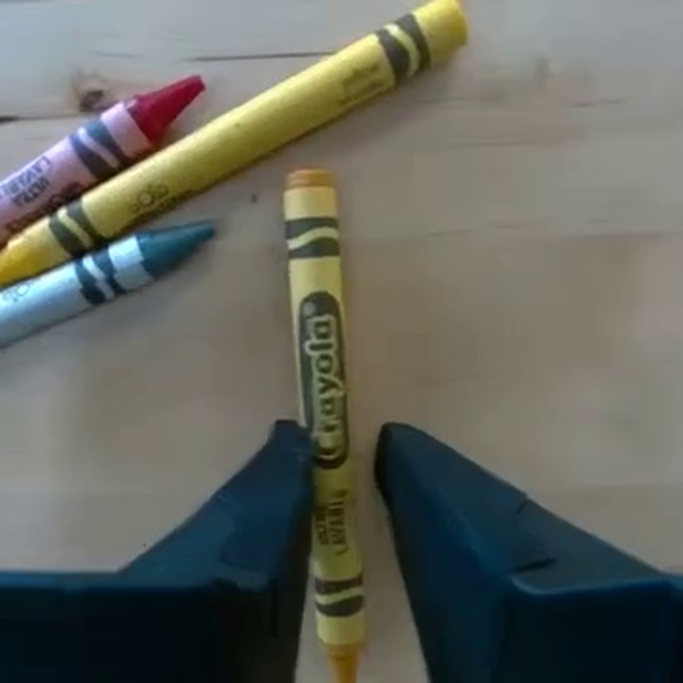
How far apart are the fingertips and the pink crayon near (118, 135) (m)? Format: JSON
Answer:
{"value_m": 0.07}
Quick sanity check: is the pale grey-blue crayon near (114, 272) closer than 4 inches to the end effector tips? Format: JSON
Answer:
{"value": true}
